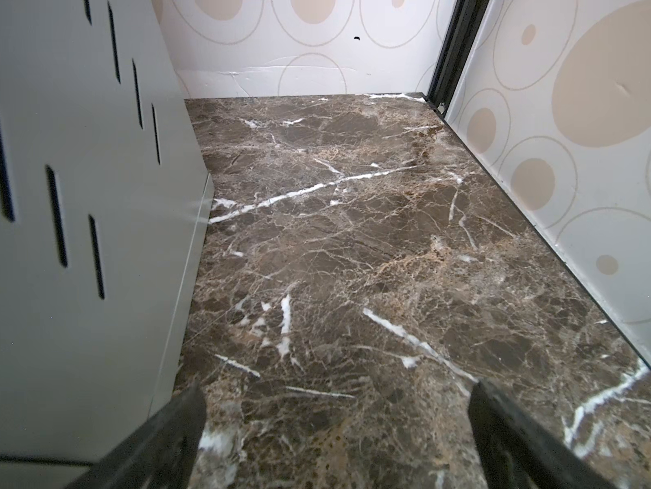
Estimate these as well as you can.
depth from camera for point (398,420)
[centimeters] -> I'd say 15.2 centimeters.
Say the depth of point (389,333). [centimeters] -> Maybe 18.1 centimeters.
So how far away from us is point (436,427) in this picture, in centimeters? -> Roughly 15.0 centimeters from the viewpoint.
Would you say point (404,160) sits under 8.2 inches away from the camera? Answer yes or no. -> No.
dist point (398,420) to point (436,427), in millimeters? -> The distance is about 21 millimeters.
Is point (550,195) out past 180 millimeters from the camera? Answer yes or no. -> Yes.
